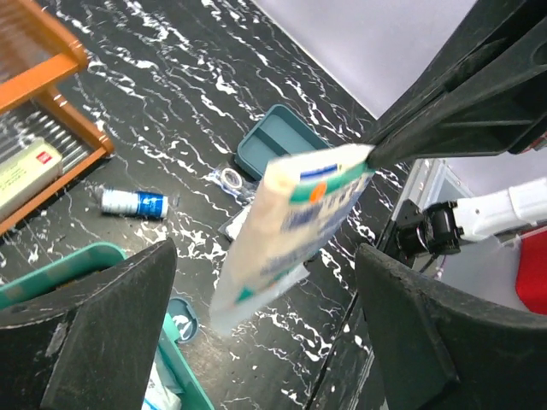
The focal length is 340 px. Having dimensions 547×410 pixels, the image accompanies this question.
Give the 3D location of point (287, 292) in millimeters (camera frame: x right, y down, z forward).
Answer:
(32, 135, 530)

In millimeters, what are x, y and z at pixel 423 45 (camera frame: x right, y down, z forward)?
(311, -323, 661)

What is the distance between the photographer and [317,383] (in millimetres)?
504

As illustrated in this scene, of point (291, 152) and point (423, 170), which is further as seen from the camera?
point (423, 170)

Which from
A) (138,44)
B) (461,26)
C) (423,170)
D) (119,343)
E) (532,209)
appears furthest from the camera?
(423,170)

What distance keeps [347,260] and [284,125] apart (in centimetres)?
27.6

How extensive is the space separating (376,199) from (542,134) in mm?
527

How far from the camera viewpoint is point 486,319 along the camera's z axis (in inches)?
2.59

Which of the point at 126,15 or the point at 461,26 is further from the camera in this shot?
the point at 126,15

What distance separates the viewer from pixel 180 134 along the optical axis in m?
0.54

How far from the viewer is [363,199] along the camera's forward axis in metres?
0.67

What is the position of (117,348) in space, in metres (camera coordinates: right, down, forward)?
(-0.043, 0.040, 0.094)

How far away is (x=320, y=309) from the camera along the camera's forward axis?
1.792 ft

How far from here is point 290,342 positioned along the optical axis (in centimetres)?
50.5

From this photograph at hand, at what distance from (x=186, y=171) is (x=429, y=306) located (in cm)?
47.8

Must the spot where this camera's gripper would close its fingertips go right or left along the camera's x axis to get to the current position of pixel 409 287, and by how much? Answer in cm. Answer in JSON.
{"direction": "right", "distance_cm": 4.2}

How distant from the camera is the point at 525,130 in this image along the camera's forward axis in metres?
0.17

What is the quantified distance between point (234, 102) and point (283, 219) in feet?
1.69

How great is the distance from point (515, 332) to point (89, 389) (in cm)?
9.0

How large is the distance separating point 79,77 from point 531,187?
2.224ft

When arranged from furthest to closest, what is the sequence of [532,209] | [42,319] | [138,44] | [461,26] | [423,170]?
[423,170] > [138,44] > [532,209] > [461,26] > [42,319]

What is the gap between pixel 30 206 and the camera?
0.39m

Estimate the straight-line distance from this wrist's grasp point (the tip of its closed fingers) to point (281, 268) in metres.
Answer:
0.03

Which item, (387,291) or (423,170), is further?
(423,170)

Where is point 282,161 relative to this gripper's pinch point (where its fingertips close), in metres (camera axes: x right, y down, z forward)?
(0.008, -0.037, -0.020)

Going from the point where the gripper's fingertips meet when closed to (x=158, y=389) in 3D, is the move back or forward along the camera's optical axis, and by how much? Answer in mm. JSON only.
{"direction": "forward", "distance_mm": 211}

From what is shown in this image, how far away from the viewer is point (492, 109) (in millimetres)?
159
